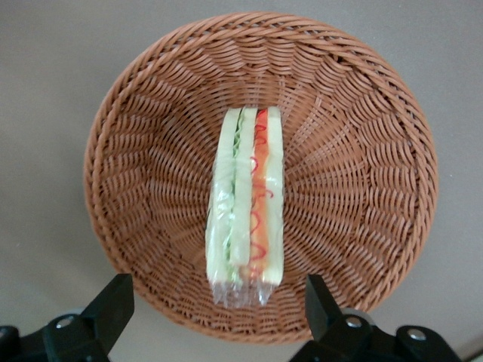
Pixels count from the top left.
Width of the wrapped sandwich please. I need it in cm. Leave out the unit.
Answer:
5
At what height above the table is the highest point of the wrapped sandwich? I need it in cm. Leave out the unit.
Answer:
12
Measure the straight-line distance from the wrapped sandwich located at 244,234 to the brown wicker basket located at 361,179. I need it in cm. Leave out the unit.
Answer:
14
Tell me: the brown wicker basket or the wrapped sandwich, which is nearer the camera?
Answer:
wrapped sandwich
